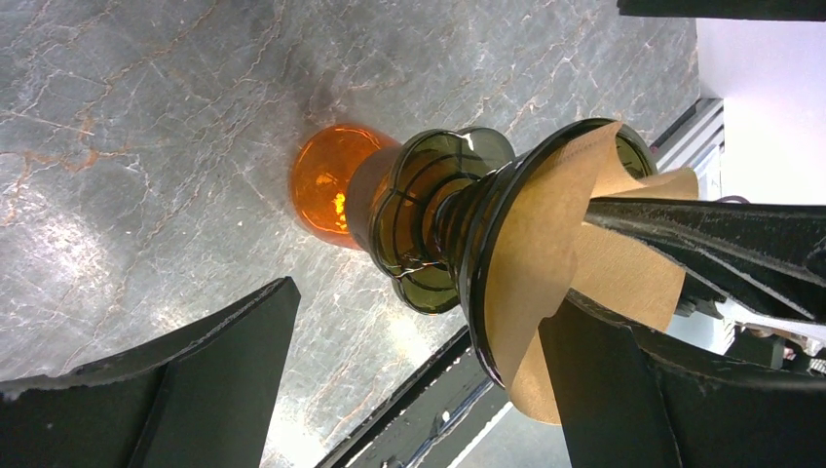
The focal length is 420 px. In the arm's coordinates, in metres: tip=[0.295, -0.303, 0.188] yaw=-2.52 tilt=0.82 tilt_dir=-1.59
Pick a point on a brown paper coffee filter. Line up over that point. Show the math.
Brown paper coffee filter: at (557, 253)
Where the gripper would land: (414, 287)
Offset right in the image ≈ 0.015 m
Offset up in the image ≈ 0.023 m
Image right, in the arm's axes = (cos(yaw), sin(yaw)) = (cos(-2.52), sin(-2.52)) = (-0.813, -0.582)
Image up, in the arm's axes = (-sin(yaw), cos(yaw)) = (0.582, -0.813)
Move = offset right · image right + offset up · image up = 0.015 · (-0.813, -0.582) + 0.023 · (0.582, -0.813) = (0.001, -0.027) m
Target = tip + move = (0.295, -0.303) + (0.001, -0.027) = (0.296, -0.330) m
Length of the move = √(0.001² + (-0.027)²) = 0.027 m
Lined up before moving (within 0.02 m)? 0.027 ≥ 0.02, so no
